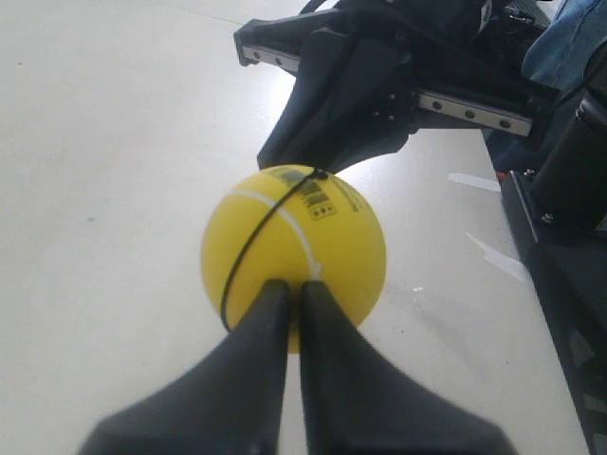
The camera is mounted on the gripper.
whats closer to the camera point (50, 416) or the ball at (295, 246) the ball at (295, 246)
Find the distance between the ball at (295, 246) and point (437, 183). 391 millimeters
For point (475, 286) and point (107, 269), how much farther from the camera is the first? 71 millimeters
What distance separates point (437, 183) from the camera? 498 millimeters
Quick one: depth of point (309, 132)? 218 millimeters
